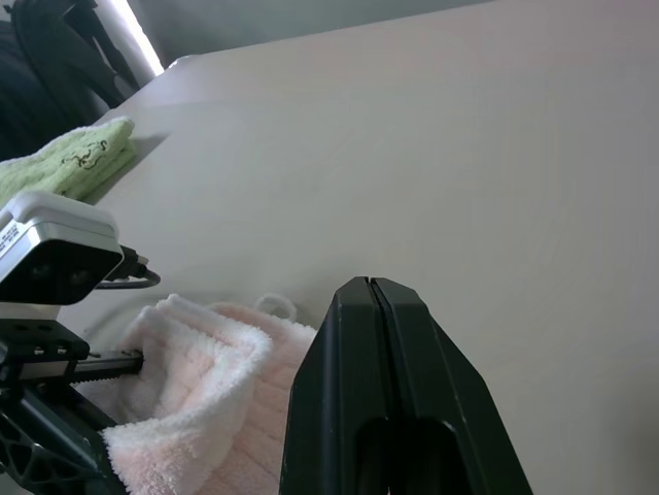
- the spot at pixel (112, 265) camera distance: 18.6 cm.
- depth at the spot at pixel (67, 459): 13.9 cm.
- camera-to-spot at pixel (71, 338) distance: 18.3 cm.
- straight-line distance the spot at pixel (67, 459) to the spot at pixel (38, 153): 51.9 cm.
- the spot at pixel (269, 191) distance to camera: 34.1 cm.
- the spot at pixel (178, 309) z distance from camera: 22.1 cm.
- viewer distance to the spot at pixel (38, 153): 52.3 cm.
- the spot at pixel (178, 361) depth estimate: 20.6 cm.
